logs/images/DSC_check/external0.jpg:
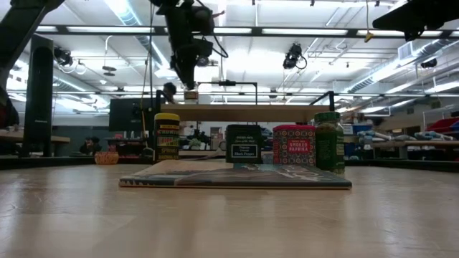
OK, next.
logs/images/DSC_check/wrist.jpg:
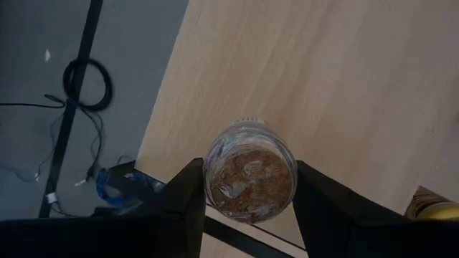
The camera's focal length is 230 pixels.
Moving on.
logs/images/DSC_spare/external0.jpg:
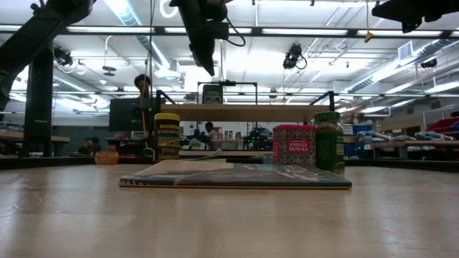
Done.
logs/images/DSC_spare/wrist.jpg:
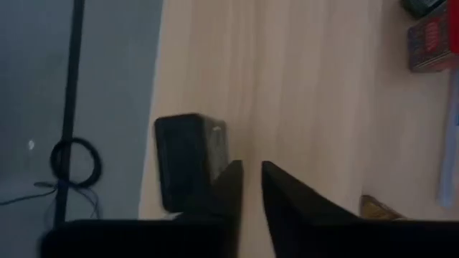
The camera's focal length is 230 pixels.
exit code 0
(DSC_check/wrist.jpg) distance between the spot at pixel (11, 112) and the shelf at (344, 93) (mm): 1826
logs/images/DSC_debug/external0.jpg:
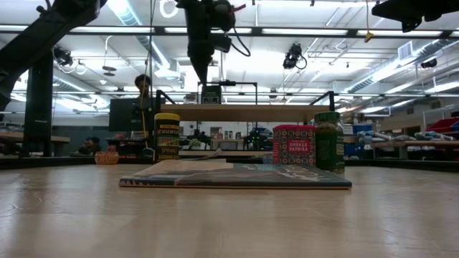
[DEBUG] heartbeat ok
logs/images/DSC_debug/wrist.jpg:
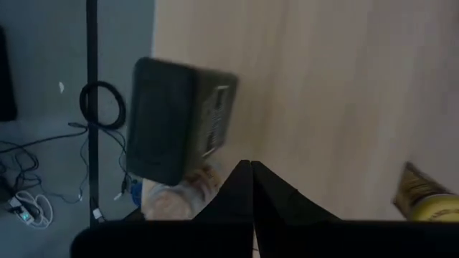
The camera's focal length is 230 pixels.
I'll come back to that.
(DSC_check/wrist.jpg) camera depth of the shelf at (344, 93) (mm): 153
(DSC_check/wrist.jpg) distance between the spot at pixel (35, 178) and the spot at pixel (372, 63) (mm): 1762
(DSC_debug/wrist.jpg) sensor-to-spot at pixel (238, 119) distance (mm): 174
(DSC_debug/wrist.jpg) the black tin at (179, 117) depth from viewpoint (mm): 98
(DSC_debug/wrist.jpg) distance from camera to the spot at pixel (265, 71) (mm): 163
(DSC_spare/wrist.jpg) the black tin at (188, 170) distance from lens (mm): 127
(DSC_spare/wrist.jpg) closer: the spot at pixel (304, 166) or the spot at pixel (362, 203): spot at pixel (304, 166)
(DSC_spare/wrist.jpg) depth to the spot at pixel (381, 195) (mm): 318
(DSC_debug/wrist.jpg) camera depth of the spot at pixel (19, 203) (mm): 1626
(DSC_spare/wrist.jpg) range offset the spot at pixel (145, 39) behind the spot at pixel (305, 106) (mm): 1011
